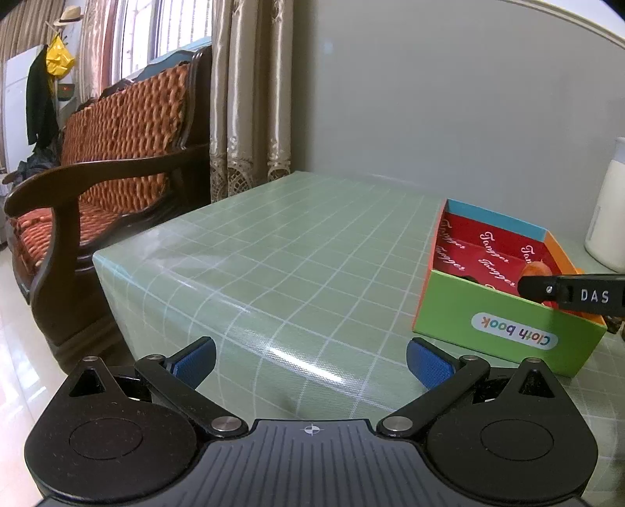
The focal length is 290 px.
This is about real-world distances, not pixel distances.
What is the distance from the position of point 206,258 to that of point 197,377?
0.213m

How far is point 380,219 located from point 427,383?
355 mm

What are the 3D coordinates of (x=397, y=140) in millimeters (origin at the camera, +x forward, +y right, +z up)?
(618, 198, 304)

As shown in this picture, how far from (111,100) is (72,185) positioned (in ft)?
2.828

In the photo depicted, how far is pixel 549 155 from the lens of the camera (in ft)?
1.455

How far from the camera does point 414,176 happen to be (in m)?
0.635

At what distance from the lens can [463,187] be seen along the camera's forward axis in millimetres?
584

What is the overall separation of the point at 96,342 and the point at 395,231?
735 mm

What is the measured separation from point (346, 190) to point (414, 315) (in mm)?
394

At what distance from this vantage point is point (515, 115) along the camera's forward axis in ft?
1.478

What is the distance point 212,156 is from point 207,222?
374mm

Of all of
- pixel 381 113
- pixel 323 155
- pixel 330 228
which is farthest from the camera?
pixel 323 155

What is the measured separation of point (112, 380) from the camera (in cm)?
6.9

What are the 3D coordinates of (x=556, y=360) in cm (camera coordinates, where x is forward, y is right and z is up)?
(16.6, 19.6, -7.3)

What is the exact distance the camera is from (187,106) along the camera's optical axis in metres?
0.686

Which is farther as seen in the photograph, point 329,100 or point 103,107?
point 103,107

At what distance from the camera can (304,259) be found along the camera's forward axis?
0.316m

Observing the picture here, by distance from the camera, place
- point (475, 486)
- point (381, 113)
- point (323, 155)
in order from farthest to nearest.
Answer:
point (323, 155), point (381, 113), point (475, 486)

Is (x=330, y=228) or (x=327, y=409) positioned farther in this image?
(x=330, y=228)

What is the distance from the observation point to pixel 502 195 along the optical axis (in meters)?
0.541

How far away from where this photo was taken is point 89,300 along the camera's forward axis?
0.552 m

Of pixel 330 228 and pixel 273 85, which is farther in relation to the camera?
pixel 273 85

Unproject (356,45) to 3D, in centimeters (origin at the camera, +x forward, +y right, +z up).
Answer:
(55.1, 10.4, 54.8)
